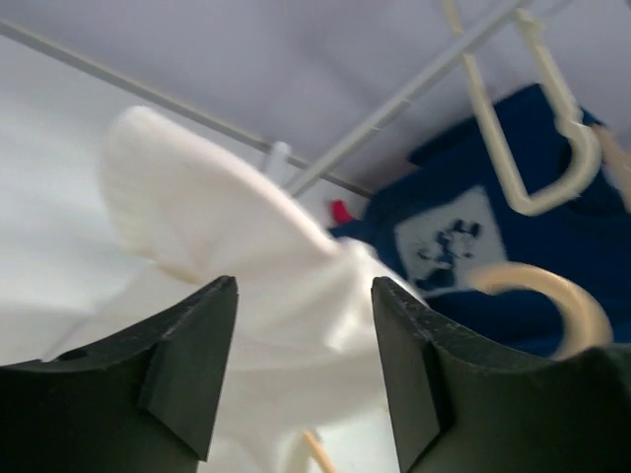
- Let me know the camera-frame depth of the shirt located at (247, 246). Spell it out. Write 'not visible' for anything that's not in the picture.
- Twenty-three centimetres.
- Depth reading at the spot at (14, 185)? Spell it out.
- Forty-one centimetres.
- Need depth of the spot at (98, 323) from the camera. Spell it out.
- Forty centimetres.
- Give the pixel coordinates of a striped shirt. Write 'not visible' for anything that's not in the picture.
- not visible
